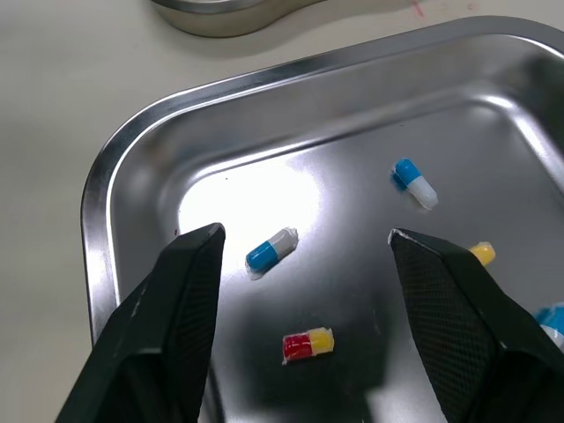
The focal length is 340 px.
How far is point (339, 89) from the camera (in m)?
0.15
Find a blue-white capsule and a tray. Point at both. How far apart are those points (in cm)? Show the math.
Blue-white capsule: at (406, 171), depth ≈ 14.3 cm
Tray: at (294, 144), depth ≈ 16.0 cm
Offset in the image plane ≈ 4.8 cm
Depth offset = 16.0 − 14.3 = 1.7 cm
Distance = √(offset in the image plane² + depth offset²) = √(4.8² + 1.7²) = 5.1 cm
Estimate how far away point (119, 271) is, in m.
0.12
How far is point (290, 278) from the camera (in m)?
0.14
